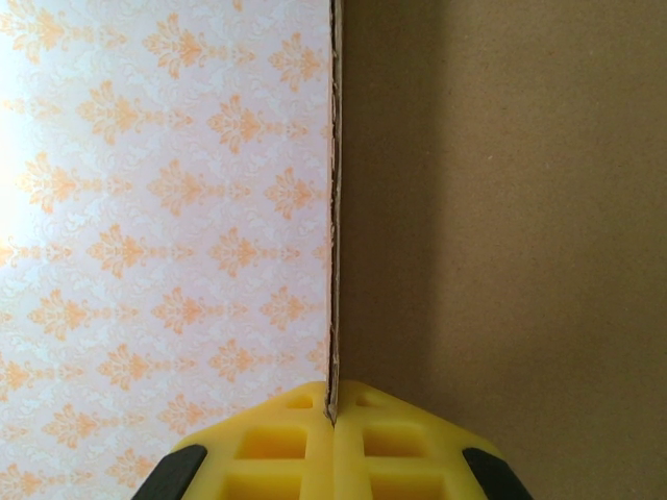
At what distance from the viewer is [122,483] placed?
1.711 ft

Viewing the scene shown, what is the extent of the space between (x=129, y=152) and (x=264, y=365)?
0.296m

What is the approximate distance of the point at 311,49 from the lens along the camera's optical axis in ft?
1.444

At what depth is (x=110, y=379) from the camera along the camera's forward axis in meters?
0.481

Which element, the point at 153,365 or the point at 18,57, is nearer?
the point at 18,57

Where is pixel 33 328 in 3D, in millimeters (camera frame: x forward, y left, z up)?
(444, 323, -85)

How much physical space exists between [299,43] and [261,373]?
39.5cm

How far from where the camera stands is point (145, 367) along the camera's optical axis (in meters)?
0.487

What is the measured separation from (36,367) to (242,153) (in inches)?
13.11

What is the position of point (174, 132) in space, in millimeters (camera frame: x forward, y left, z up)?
(429, 162, 124)

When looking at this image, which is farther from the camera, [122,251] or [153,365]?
[153,365]

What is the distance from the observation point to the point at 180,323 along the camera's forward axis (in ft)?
1.588

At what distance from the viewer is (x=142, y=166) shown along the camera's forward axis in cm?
42.9

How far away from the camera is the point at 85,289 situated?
44.7cm

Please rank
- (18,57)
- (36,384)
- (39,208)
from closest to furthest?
(18,57)
(39,208)
(36,384)

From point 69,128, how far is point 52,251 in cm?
12.9

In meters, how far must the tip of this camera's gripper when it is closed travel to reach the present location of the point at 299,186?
0.400

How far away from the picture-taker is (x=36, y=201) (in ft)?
1.356

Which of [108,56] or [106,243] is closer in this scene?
[108,56]

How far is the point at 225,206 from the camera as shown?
0.462 metres

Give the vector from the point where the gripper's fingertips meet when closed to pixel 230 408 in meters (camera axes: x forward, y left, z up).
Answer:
(0.437, 0.128, -0.171)

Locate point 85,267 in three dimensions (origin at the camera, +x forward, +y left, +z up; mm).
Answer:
(441, 263, -18)

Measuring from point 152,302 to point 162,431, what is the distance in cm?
17.6

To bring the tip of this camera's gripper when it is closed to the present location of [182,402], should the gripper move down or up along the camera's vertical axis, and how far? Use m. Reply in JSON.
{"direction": "down", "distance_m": 0.156}

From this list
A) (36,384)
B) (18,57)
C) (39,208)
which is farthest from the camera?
(36,384)

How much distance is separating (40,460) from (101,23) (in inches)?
19.52
